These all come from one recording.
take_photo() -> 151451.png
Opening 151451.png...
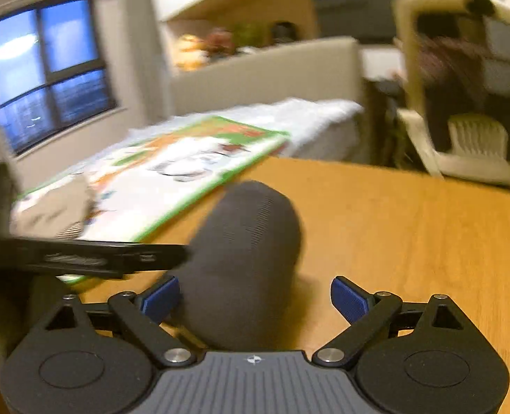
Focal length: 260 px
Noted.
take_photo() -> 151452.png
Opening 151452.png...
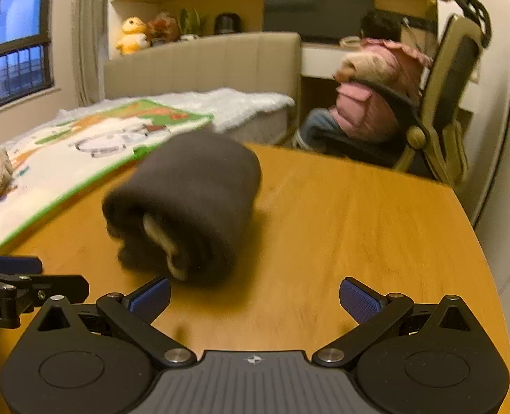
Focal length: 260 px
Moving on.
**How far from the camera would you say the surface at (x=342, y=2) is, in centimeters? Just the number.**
117.0

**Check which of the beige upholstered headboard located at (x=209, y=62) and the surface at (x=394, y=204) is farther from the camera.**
beige upholstered headboard located at (x=209, y=62)

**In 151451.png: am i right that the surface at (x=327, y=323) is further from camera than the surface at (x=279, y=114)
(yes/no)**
No

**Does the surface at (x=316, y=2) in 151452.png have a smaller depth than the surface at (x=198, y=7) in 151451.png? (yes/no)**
Yes

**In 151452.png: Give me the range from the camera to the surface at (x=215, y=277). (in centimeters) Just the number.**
17.4

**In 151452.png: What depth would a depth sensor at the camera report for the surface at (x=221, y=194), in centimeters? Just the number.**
17.4

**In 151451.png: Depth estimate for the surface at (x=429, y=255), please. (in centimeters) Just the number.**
23.0

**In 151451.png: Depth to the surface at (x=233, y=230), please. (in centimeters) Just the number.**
15.9

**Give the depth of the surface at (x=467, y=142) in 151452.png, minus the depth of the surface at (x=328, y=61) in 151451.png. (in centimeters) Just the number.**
-22.9

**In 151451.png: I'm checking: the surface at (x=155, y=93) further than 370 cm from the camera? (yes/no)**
No

